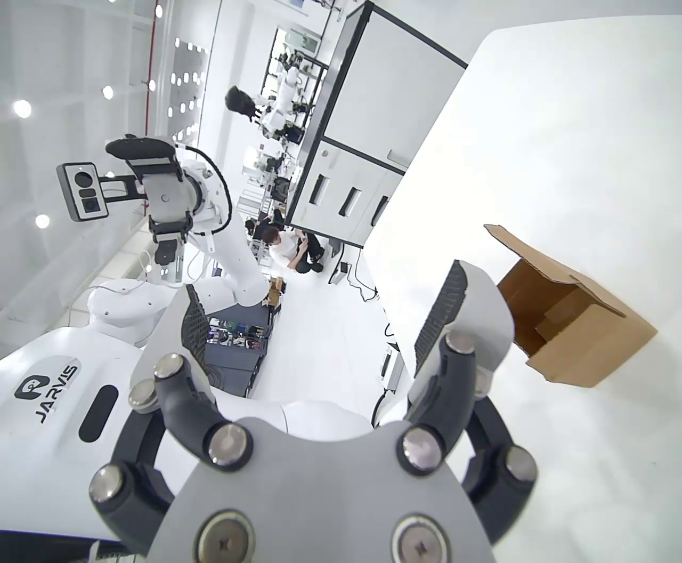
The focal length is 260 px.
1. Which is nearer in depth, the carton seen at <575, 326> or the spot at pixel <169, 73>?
the carton seen at <575, 326>
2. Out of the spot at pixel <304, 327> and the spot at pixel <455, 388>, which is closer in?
the spot at pixel <455, 388>
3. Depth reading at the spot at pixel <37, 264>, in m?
3.81 m
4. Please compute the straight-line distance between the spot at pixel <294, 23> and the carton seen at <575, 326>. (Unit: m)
7.22 m
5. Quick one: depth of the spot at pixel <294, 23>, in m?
5.01 m
